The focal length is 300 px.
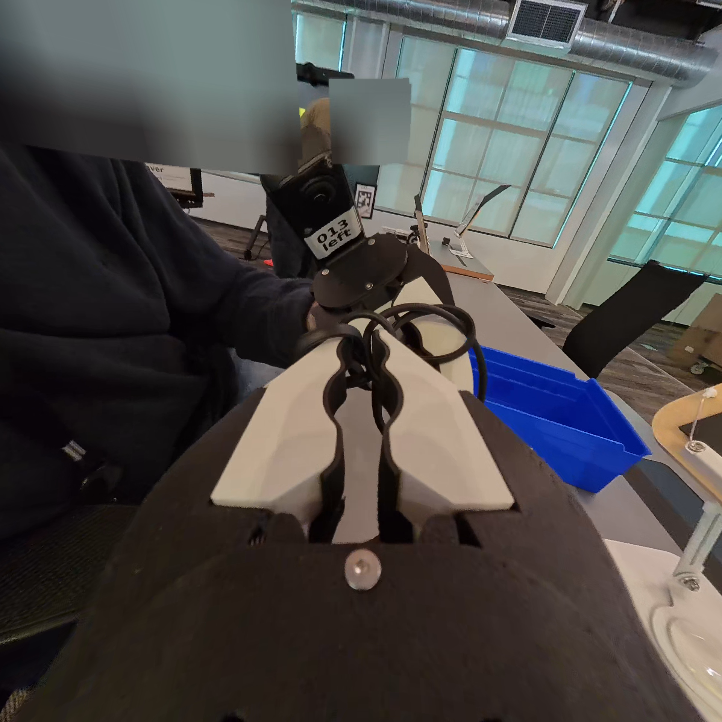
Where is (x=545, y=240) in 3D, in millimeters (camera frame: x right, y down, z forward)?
(2893, -1900, 4760)

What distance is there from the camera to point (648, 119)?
3717 mm

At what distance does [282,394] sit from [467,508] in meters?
0.058

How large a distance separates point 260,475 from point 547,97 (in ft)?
19.060

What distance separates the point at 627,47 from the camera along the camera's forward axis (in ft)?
10.346

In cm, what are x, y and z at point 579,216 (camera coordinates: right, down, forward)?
(325.2, -215.9, 451.2)

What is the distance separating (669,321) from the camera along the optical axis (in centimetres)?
466.3

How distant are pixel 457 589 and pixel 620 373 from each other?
3613 millimetres

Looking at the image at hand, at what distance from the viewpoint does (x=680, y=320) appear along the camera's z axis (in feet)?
15.021

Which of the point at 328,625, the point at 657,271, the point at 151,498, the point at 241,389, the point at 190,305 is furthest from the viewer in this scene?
the point at 657,271

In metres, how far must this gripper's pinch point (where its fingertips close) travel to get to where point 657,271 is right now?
1.513

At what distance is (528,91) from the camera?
3.988 meters

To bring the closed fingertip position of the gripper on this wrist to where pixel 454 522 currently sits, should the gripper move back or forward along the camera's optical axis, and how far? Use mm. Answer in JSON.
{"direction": "back", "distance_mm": 92}

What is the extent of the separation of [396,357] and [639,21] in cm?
574.1

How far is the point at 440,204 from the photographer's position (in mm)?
4720

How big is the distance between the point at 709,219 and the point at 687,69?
2089mm

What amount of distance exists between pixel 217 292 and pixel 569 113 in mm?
5688

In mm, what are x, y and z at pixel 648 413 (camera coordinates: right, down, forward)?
(2102, 386, 2212)

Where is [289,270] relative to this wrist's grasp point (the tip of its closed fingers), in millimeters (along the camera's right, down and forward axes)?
(-412, -510, 1598)

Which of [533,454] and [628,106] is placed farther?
[628,106]

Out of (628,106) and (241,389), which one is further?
(628,106)

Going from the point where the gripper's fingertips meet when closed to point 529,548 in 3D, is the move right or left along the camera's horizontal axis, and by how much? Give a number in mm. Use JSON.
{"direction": "right", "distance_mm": 31}

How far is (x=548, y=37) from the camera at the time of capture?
3.119 meters

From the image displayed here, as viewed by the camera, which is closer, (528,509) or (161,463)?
(528,509)

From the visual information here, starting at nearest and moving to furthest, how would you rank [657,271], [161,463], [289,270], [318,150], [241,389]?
[318,150] → [161,463] → [241,389] → [657,271] → [289,270]

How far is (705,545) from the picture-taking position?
30.8cm

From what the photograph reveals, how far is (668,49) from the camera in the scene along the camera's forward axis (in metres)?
3.137
